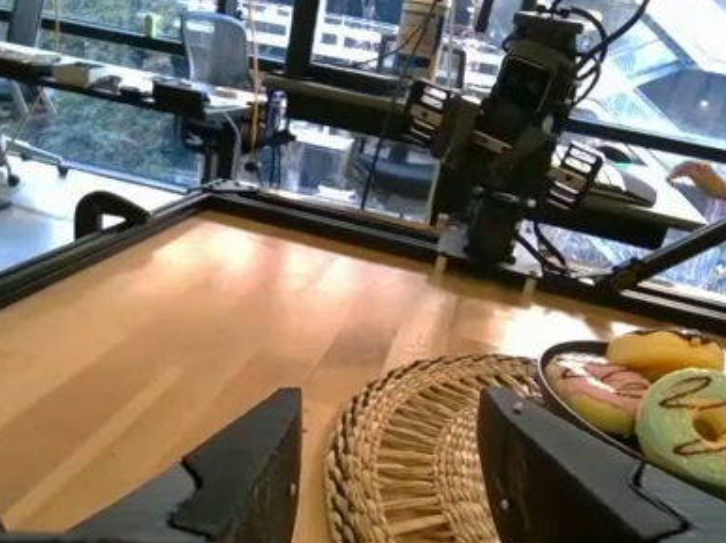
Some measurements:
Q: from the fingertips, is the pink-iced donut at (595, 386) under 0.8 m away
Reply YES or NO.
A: YES
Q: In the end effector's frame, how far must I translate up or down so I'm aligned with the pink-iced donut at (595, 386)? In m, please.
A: Shift 0.140 m down.
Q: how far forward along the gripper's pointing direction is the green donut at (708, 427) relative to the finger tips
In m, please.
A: 0.238 m more.
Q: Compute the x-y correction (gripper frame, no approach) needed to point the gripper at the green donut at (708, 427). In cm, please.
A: Move 22.2 cm right and 14.6 cm down.
